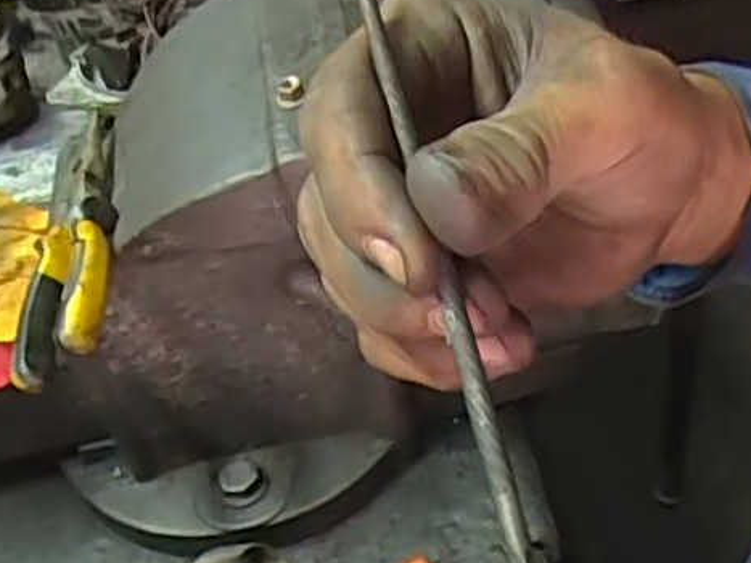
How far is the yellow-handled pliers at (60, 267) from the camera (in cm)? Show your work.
Edge pixels: (107, 107), (39, 392)
Real size across the line of sight: about 15.2 cm
Size in the image = sqrt((107 - 39)^2 + (392 - 107)^2) = 293 px
Focal length: about 980 px
Distance = focal length * real size / size in the image = 980 * 15.2 / 293 = 50.8 cm
